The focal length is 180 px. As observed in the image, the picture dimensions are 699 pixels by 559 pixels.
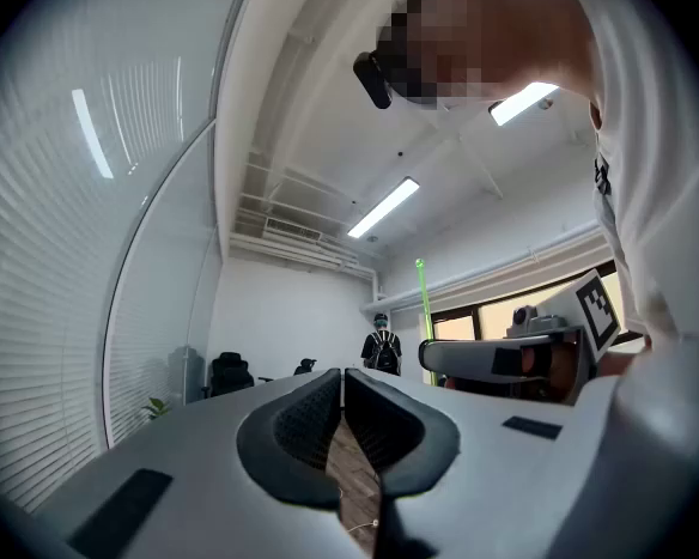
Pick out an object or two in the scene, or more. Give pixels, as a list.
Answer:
- stick (425, 298)
- person (381, 344)

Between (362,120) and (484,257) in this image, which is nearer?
(362,120)

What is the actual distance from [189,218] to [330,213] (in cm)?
232.3

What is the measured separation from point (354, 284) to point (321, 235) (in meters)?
1.536

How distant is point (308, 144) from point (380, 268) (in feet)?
9.074

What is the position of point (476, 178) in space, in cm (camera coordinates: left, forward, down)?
(-182.7, 207.4, -144.4)

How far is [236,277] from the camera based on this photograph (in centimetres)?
261.0

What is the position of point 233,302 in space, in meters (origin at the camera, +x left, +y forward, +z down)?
(1.787, 2.474, 0.350)

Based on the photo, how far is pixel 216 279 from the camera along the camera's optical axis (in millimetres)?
2028

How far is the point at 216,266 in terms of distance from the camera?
1.921 m

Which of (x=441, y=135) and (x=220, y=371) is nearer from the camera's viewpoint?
(x=441, y=135)

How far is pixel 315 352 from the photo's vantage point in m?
2.964

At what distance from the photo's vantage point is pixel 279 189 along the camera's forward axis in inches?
96.16

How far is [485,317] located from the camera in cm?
236.5

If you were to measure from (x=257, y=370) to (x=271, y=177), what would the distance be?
111.08 inches

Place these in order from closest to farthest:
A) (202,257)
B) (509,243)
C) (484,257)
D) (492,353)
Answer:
(492,353) < (202,257) < (509,243) < (484,257)

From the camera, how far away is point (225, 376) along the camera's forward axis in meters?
1.404

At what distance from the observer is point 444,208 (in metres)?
2.681
